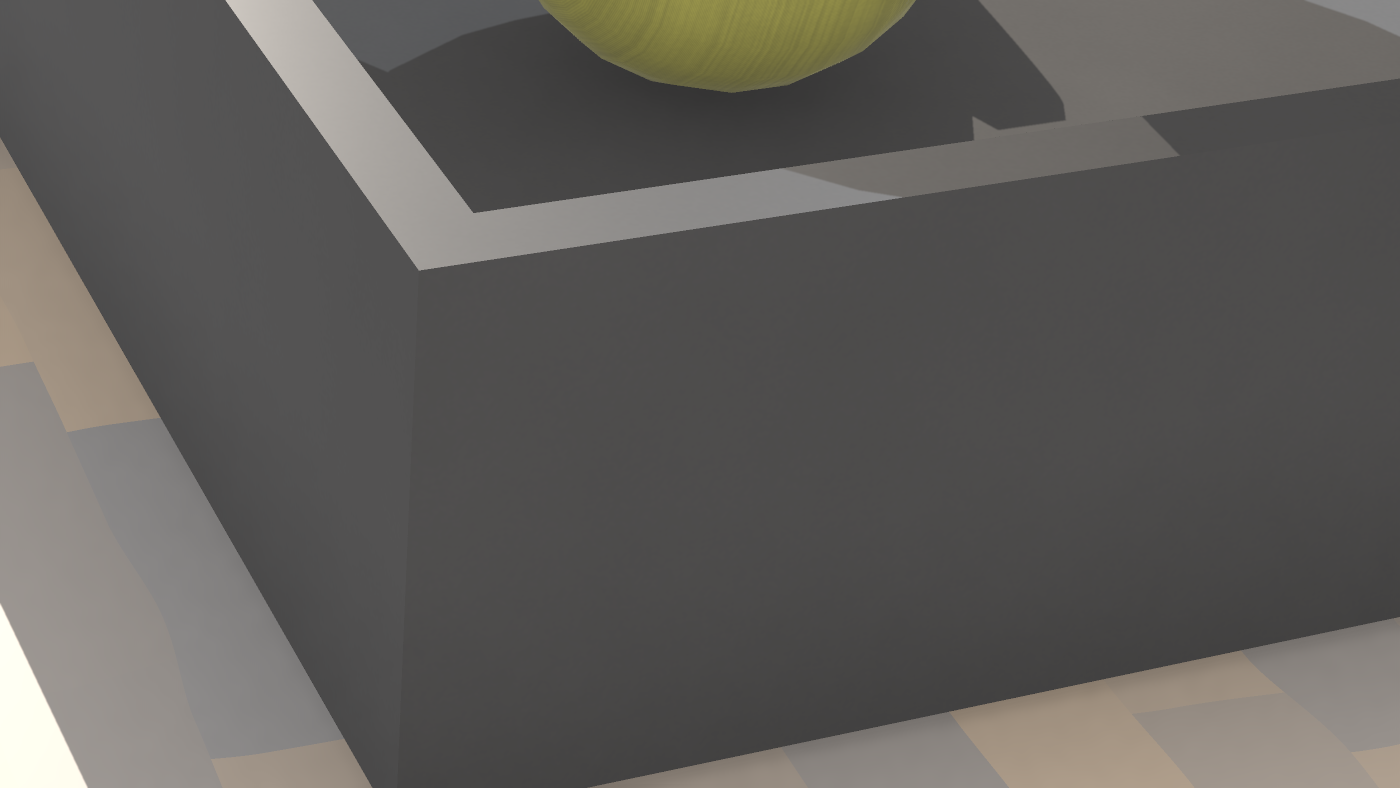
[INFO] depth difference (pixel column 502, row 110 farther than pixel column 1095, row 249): 5.9 inches
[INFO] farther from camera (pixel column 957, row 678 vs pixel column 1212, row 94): pixel column 1212, row 94
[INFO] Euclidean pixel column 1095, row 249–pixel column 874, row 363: 1.2 inches
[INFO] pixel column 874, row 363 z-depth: 16.9 inches
